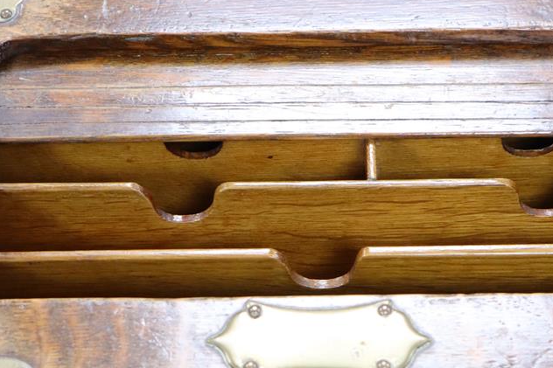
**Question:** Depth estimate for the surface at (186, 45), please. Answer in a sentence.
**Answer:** That's 87.7 cm.

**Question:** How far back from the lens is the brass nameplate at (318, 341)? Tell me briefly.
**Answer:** 79.5 cm from the camera.

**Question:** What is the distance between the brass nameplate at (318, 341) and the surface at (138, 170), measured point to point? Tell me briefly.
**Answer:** 14.4 cm or so.

